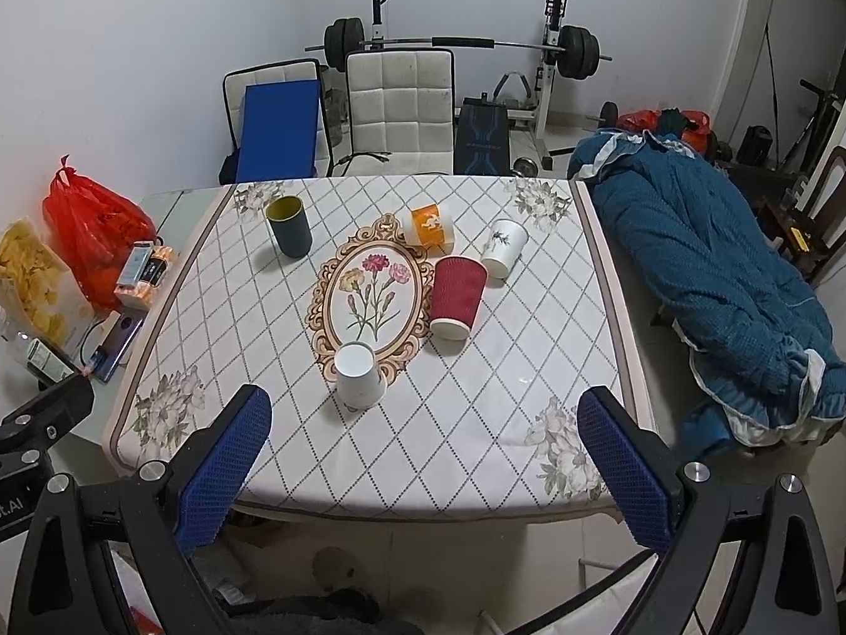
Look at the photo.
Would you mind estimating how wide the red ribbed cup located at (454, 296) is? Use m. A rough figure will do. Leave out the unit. 0.08
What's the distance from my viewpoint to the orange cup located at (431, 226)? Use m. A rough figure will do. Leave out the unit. 0.69
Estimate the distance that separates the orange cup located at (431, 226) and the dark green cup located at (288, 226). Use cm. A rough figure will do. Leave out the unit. 26
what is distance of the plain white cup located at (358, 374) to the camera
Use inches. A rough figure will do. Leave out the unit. 19
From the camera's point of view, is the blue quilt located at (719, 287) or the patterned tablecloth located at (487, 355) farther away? blue quilt
